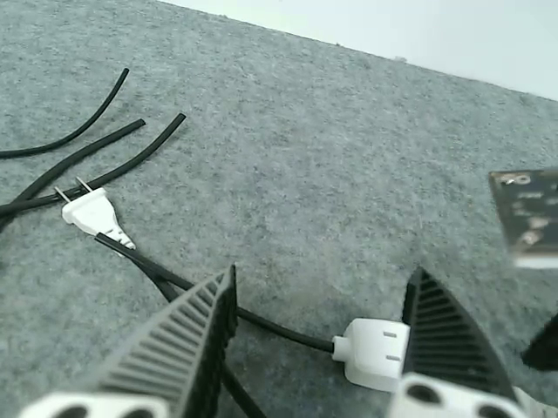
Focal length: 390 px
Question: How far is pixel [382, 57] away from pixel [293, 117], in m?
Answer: about 0.140 metres

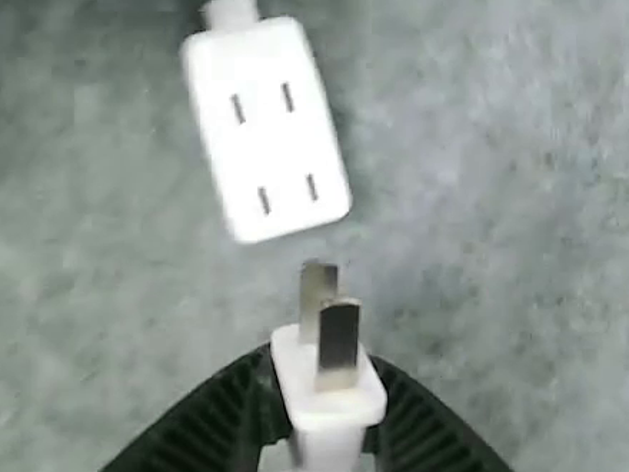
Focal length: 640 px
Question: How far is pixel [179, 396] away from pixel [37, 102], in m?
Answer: about 0.083 metres

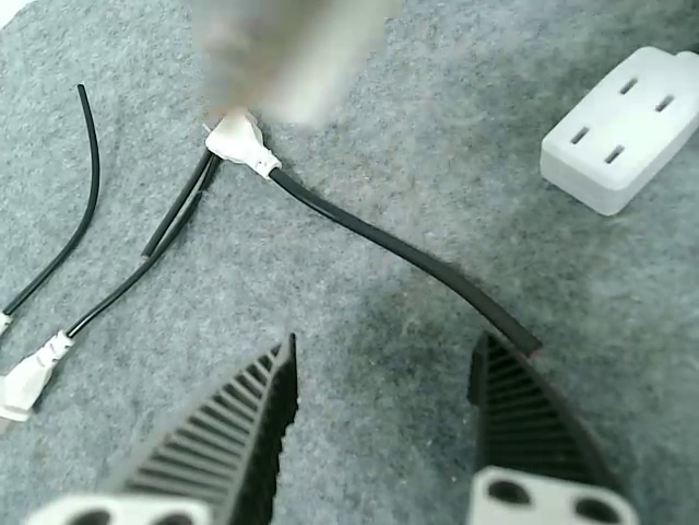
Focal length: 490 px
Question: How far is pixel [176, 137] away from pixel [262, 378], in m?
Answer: about 0.144 metres

